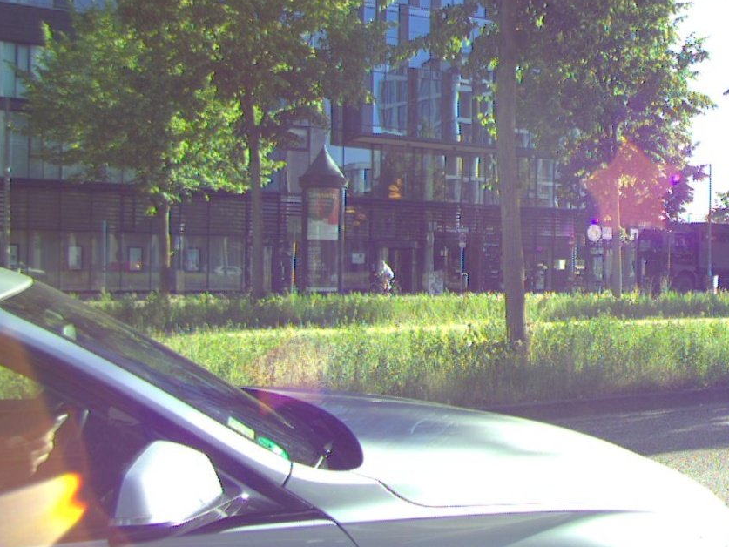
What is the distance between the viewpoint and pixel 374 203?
2212 inches

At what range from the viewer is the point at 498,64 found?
886 cm

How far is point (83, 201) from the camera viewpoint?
42.8 m

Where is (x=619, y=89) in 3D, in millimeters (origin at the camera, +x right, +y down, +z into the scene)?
(6649, -4654, 21616)

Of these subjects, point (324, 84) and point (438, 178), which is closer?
point (324, 84)

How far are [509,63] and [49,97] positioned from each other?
24.6m

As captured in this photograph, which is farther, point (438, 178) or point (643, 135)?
point (438, 178)

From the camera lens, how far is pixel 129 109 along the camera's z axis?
1801cm

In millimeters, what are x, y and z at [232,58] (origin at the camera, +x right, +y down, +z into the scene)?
(-2728, -4419, 18952)

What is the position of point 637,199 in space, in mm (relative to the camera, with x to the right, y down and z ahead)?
(12490, -3273, 37968)

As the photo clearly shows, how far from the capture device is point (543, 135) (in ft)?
71.5

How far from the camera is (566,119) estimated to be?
68.7ft

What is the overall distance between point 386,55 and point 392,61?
0.28 feet

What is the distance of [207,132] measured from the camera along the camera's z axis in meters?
27.9

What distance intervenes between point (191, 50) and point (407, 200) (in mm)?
29985

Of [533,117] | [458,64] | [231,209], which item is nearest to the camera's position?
[458,64]

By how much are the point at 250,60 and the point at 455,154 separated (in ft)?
123

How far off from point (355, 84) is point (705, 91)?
31.1 ft

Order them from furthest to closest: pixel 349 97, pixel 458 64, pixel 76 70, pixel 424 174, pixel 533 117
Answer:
pixel 424 174
pixel 76 70
pixel 533 117
pixel 349 97
pixel 458 64

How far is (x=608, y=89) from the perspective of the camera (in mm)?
22212

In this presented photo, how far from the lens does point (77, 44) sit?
93.0 ft

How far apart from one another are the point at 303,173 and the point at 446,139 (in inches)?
775

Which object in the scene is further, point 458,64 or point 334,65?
point 334,65
